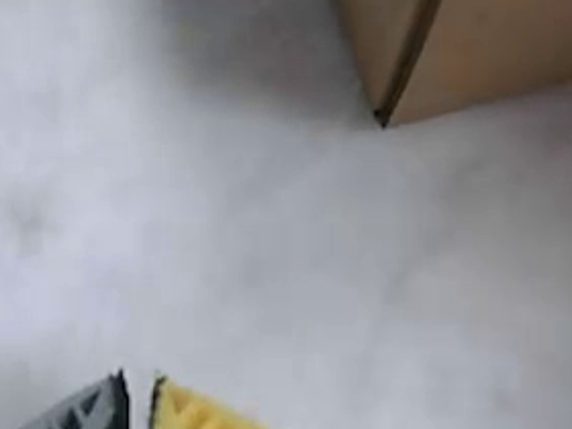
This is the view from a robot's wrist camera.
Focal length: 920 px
### distance camera the point at x=264, y=362
Roughly is fine. Reply in plain English.
Depth: 168 mm.

### What is the distance between the camera and the point at x=346, y=266? Roughly is fine. Reply in plain English.
It's about 173 mm away.

### How much distance separates the camera from the point at x=56, y=35? Roughly is fine. Reply in plain English.
Roughly 182 mm from the viewpoint.

### How far away from the viewer does the point at x=552, y=201 sit? Roughly is fine. Reply in plain English.
Its depth is about 176 mm.

